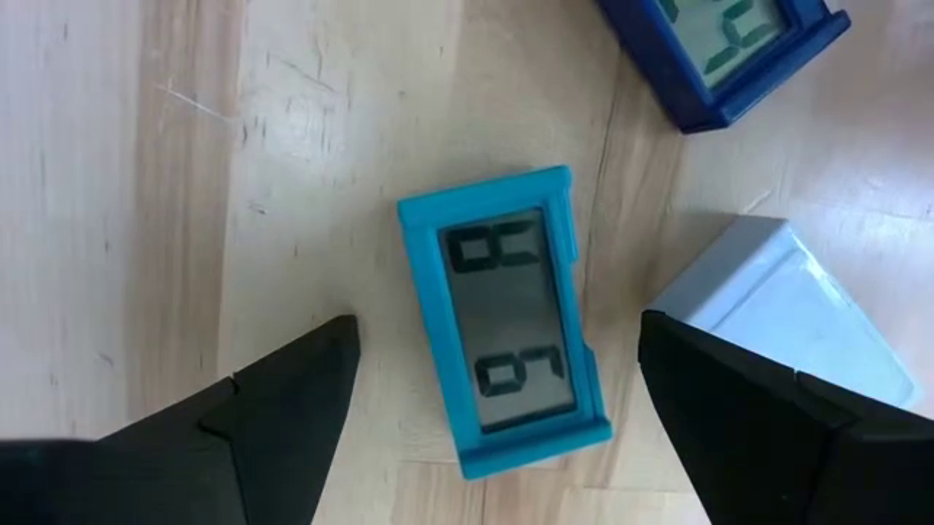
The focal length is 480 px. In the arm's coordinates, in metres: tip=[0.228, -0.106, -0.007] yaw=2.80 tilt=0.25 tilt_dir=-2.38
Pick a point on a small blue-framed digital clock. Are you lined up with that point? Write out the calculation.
Small blue-framed digital clock: pixel (488, 231)
Where the gripper would land: (510, 341)
Gap right in the picture ≈ -0.007 m
Gap up in the picture ≈ 0.026 m
Picture right, in the arm's axes = (cos(yaw), sin(yaw)) = (cos(2.80), sin(2.80)) = (-0.942, 0.335)
Picture up, in the arm's axes = (-sin(yaw), cos(yaw)) = (-0.335, -0.942)
Move = gap right × picture right + gap up × picture up = -0.007 × (-0.942, 0.335) + 0.026 × (-0.335, -0.942) = (-0.002, -0.027) m
Goal = tip + move = (0.228, -0.106) + (-0.002, -0.027) = (0.226, -0.133) m
Length of the move = √((-0.002)² + (-0.027)²) = 0.027 m
Lined up (within 0.02 m)? 0.027 ≥ 0.02, so no
